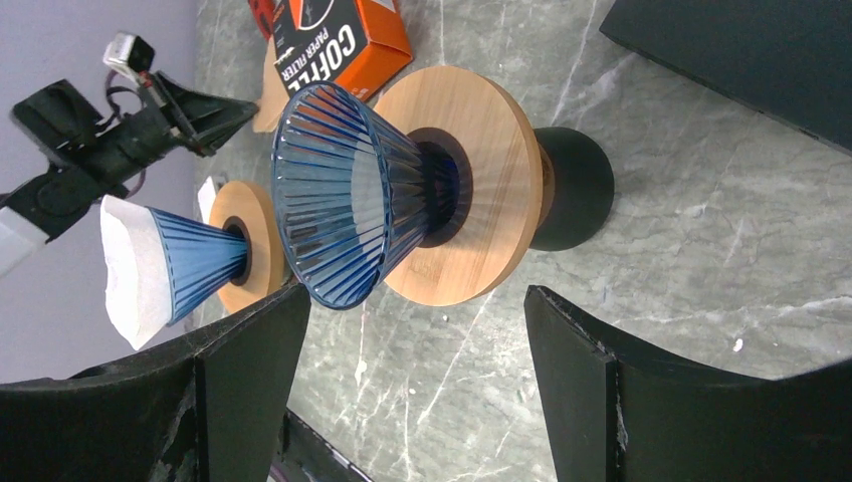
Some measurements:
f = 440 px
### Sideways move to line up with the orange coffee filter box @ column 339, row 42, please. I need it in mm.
left 84 millimeters

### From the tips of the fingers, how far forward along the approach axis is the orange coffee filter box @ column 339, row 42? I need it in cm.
31.7 centimeters

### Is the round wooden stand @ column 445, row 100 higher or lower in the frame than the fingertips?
higher

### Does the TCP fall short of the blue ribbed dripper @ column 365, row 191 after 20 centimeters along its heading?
no

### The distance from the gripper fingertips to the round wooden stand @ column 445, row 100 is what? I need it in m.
0.106 meters

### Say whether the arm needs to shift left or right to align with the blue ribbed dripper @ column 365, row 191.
left

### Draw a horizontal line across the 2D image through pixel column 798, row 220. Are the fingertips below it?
yes

